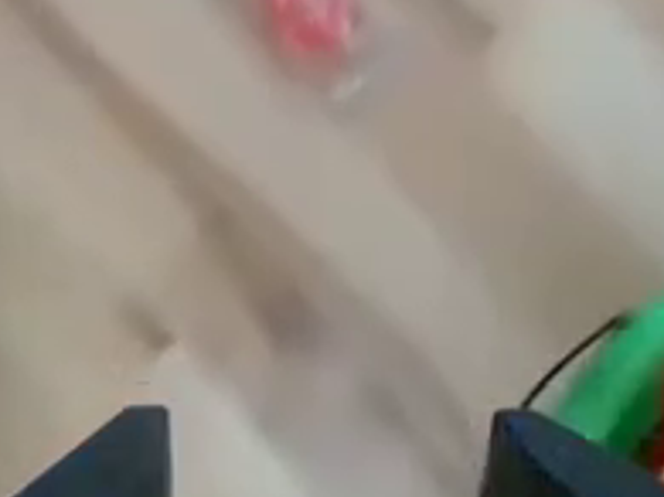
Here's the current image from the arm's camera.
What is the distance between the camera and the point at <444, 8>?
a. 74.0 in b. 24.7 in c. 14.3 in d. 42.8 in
c
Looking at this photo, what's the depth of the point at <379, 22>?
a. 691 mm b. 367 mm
b
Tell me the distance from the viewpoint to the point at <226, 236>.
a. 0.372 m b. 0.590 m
a
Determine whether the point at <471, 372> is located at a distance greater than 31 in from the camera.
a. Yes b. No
b
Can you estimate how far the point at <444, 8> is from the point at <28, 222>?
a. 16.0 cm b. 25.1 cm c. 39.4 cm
a
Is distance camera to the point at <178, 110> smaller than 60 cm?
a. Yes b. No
a
